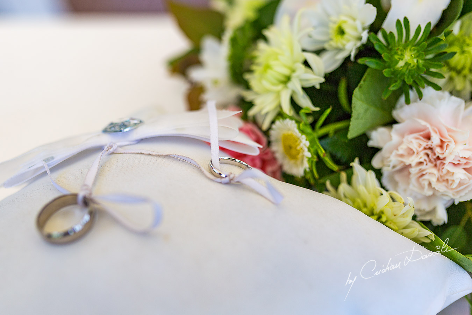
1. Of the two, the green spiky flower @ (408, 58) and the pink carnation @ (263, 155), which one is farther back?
pink carnation
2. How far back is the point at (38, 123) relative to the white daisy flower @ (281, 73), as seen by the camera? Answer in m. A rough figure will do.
0.07
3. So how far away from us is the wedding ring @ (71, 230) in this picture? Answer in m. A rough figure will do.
0.12
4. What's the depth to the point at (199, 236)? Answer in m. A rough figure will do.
0.12
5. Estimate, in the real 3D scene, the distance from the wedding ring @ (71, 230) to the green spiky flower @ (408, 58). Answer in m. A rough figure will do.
0.15
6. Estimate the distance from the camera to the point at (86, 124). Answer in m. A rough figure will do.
0.25
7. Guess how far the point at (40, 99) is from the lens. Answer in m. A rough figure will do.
0.29
